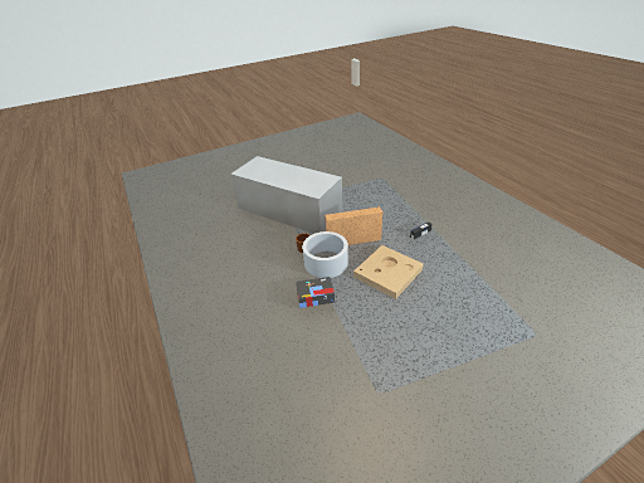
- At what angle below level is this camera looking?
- 39 degrees
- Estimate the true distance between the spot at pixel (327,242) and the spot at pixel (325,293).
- 0.149 m
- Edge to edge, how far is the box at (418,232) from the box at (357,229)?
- 0.065 m
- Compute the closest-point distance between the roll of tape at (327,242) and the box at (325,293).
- 0.021 m
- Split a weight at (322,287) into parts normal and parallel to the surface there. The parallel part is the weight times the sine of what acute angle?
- 0 degrees
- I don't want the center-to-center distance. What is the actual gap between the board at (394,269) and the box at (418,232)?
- 0.072 m
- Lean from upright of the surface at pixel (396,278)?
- 90 degrees
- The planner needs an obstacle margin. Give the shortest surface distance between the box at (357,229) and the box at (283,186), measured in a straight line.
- 0.027 m
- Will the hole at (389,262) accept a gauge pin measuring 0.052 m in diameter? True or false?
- false
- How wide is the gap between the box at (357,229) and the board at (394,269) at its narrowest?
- 0.034 m
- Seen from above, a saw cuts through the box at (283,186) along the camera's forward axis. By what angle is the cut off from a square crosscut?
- 31 degrees
